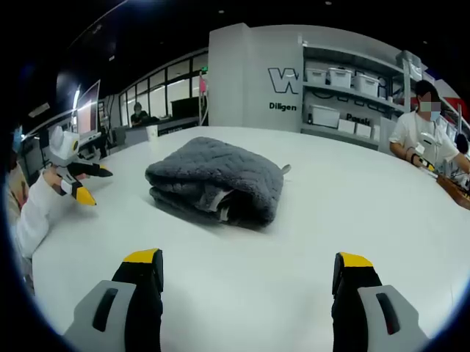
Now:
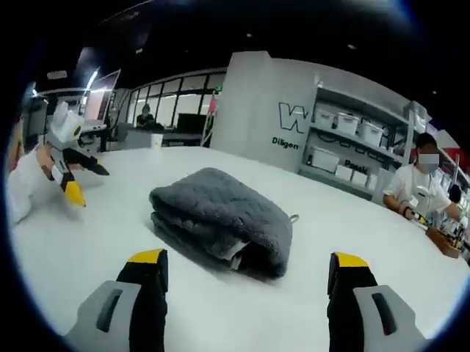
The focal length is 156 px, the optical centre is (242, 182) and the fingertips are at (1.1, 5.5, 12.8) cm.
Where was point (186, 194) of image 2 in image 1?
[173, 163]
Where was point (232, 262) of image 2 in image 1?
[220, 213]
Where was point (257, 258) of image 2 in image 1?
[243, 206]
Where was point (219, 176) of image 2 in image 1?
[205, 141]
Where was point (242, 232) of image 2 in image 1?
[220, 181]
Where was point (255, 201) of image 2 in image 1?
[237, 154]
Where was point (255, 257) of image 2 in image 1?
[242, 205]
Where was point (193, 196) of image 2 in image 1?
[179, 162]
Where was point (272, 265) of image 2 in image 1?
[257, 209]
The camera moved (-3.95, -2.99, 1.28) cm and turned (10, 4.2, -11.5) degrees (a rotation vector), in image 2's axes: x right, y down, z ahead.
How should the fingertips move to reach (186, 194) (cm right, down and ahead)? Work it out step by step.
Match in image 1: (173, 163)
Lens distortion: too large to triangulate
Depth ≈ 19.5 cm
Right of the camera ≈ -7.5 cm
Down from the camera ≈ 1.5 cm
Offset = (right, down, depth) - fingertips = (-7.5, 1.5, 19.5) - (1.1, 5.5, 12.8) = (-8.6, -4.0, 6.7) cm
Would closing now pinch that exact spot? no
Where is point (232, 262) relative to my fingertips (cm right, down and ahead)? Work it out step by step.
Match in image 1: (220, 213)
Lens distortion: small
Without the rotation = (220, 213) rotated by (-10, -4.2, 11.5) degrees = (198, 236)
Parallax in x = 198 - 232 = -34 px
Pixels from centre = 198 - 242 = -44 px
Depth = (focal length · move right - pixels from centre · move ahead) / parallax = (156 · (-3.95) - (-44) · 1.28) / (-34) = (-616.2 - (-56.32)) / (-34) = -559.88 / (-34) = 16.5 cm
Right of the camera ≈ -1.2 cm
Down from the camera ≈ 9.3 cm
Offset = (right, down, depth) - fingertips = (-1.2, 9.3, 16.5) - (1.1, 5.5, 12.8) = (-2.3, 3.8, 3.7) cm
Would closing now pinch that exact spot? no
